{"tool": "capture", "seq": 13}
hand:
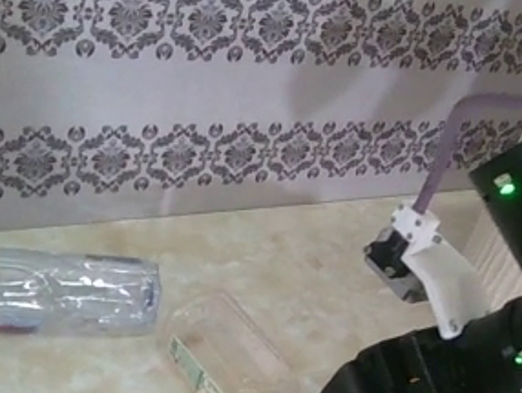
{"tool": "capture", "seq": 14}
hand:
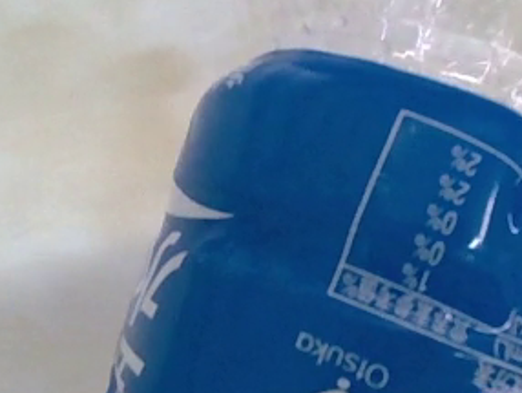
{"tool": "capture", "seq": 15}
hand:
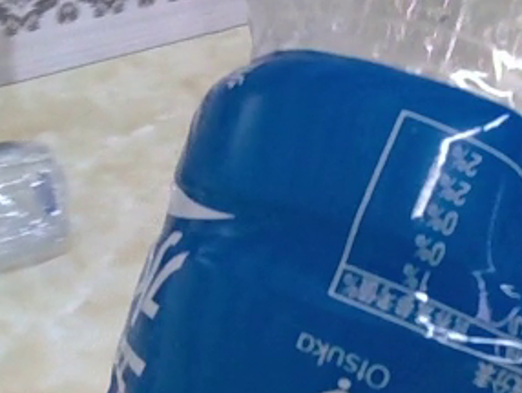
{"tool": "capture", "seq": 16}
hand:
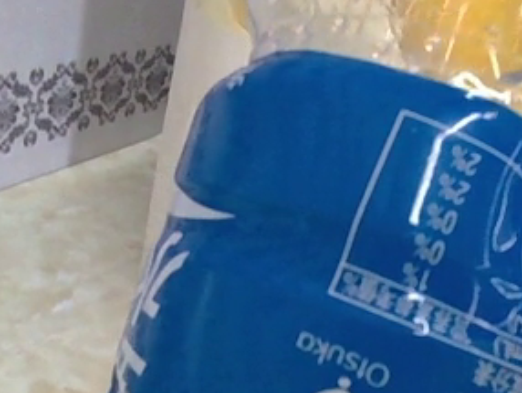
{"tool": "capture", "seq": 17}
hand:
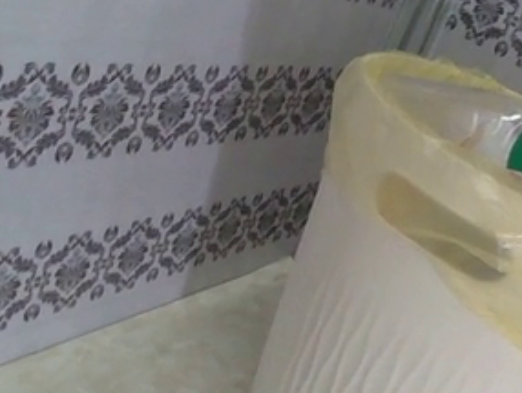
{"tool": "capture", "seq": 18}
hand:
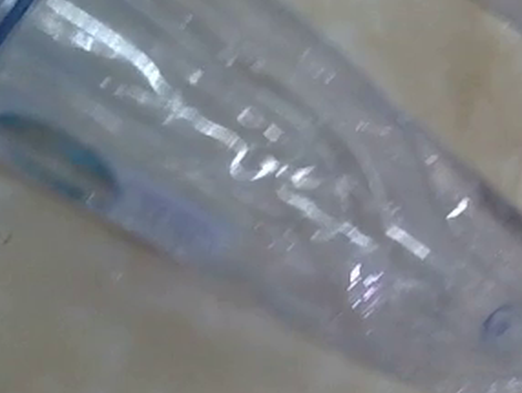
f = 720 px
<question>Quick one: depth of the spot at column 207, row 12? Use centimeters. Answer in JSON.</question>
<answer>{"value_cm": 14.2}</answer>
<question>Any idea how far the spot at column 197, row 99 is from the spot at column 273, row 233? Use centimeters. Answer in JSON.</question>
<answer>{"value_cm": 3.3}</answer>
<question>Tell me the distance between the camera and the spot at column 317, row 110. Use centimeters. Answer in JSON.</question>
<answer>{"value_cm": 15.0}</answer>
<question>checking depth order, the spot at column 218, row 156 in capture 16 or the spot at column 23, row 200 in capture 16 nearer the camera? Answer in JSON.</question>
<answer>{"value": "spot at column 218, row 156 in capture 16"}</answer>
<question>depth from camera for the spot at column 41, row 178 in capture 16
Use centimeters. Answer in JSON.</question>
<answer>{"value_cm": 66.3}</answer>
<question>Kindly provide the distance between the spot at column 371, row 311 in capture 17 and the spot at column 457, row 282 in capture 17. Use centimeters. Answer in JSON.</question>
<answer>{"value_cm": 6.4}</answer>
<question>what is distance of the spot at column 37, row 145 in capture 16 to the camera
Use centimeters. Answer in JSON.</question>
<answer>{"value_cm": 64.1}</answer>
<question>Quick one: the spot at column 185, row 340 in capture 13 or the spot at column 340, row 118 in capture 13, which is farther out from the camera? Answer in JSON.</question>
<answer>{"value": "spot at column 340, row 118 in capture 13"}</answer>
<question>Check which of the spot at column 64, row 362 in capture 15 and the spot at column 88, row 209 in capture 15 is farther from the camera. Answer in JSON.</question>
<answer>{"value": "spot at column 88, row 209 in capture 15"}</answer>
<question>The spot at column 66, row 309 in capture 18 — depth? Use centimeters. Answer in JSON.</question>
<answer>{"value_cm": 16.4}</answer>
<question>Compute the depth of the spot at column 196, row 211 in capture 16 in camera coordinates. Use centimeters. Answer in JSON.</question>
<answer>{"value_cm": 6.3}</answer>
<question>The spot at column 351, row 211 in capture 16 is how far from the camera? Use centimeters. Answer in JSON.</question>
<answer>{"value_cm": 5.6}</answer>
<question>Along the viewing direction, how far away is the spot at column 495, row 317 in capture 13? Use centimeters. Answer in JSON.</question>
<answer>{"value_cm": 34.6}</answer>
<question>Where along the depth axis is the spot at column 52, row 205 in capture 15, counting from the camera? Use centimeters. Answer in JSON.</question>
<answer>{"value_cm": 37.5}</answer>
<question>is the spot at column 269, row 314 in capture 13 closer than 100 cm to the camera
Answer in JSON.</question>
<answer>{"value": true}</answer>
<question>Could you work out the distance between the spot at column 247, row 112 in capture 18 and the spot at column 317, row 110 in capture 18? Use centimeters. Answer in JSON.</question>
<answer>{"value_cm": 1.5}</answer>
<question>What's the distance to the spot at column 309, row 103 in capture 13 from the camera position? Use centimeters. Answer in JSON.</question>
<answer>{"value_cm": 68.2}</answer>
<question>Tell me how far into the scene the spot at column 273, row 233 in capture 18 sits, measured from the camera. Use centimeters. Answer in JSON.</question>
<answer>{"value_cm": 15.7}</answer>
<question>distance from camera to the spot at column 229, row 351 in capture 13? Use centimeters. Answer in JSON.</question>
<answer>{"value_cm": 53.6}</answer>
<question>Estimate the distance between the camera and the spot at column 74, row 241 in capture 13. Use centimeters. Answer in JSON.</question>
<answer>{"value_cm": 65.2}</answer>
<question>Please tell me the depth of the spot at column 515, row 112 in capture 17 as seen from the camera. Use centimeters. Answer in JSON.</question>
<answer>{"value_cm": 37.3}</answer>
